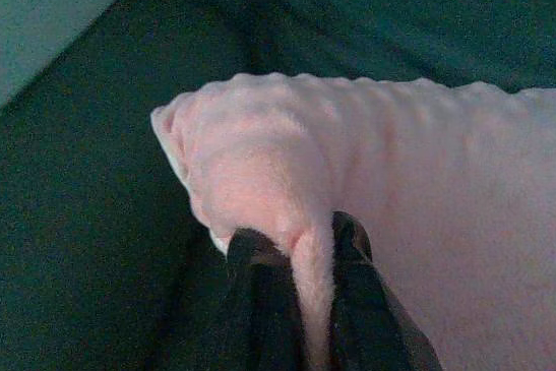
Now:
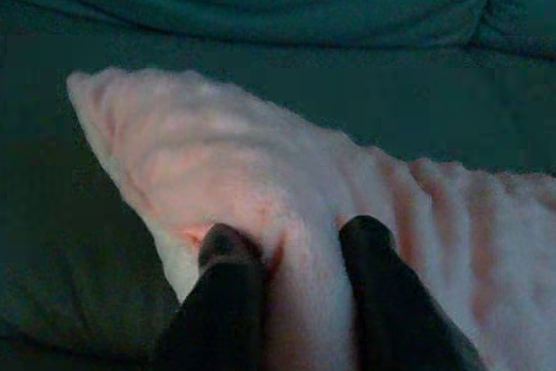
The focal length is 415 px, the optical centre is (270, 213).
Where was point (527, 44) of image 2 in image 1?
out of view
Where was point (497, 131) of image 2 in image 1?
out of view
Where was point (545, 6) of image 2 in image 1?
out of view
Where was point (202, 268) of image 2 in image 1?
on the gripper
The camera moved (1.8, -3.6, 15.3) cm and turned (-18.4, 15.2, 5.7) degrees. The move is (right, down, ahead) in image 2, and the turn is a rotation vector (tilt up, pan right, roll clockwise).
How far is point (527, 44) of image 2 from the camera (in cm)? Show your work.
In image 1: out of view, so can't triangulate
Estimated depth ≈ 47.2 cm
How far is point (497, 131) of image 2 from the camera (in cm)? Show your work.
In image 1: out of view, so can't triangulate
Estimated depth ≈ 40.6 cm
